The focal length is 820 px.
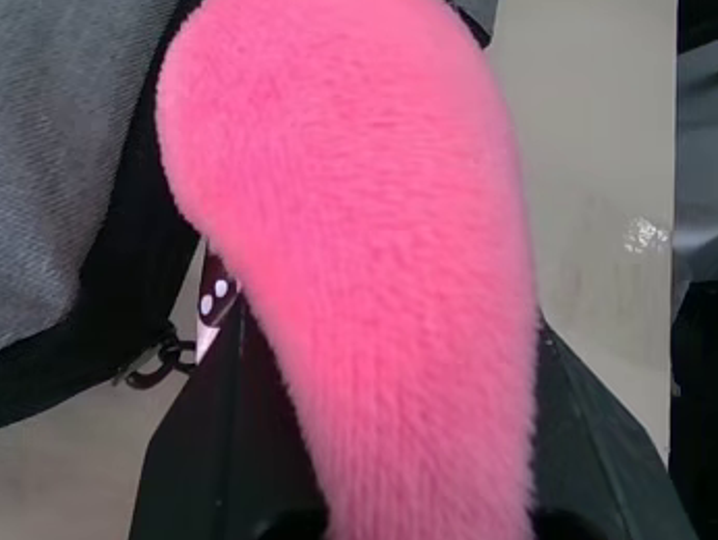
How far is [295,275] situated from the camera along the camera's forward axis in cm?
6.3

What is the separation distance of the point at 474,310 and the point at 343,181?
1.4 centimetres

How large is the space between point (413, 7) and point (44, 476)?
104mm

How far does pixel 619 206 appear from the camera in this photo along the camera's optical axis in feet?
0.726

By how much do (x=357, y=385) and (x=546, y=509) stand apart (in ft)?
0.052

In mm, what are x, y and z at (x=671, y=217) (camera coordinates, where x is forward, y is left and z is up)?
(226, -85, 15)

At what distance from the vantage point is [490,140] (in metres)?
0.067

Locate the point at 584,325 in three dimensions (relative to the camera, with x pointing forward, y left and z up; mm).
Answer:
(203, -55, -13)

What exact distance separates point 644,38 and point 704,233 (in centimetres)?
13.8

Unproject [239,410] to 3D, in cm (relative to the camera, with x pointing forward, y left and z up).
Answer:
(6.1, 0.9, -1.0)

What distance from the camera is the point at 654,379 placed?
0.202m

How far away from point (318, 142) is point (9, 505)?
4.07 inches

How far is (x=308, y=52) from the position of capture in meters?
0.064

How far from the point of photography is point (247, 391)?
63 millimetres

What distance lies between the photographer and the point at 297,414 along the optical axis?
63 millimetres

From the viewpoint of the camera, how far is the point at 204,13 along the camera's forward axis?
0.071m

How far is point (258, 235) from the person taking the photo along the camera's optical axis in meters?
0.064

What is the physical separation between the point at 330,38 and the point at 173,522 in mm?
39
